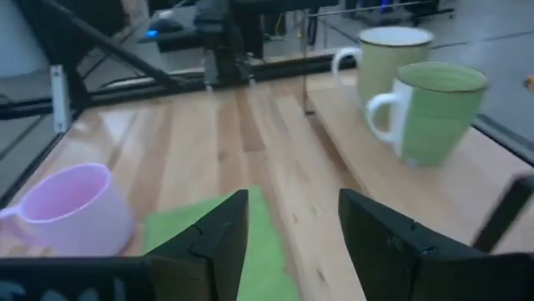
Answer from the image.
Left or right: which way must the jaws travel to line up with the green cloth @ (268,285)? Left
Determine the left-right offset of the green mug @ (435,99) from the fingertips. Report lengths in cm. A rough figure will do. Right by 15 cm
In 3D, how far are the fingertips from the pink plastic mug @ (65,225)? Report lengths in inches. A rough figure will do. 10 in
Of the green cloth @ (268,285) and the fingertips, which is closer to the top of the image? The fingertips
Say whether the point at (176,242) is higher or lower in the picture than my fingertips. Lower
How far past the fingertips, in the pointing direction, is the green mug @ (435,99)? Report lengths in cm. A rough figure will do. 17 cm
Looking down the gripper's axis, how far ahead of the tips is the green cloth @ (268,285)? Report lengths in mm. 99 mm
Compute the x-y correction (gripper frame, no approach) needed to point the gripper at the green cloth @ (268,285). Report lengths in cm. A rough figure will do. Left by 1 cm; down by 15 cm
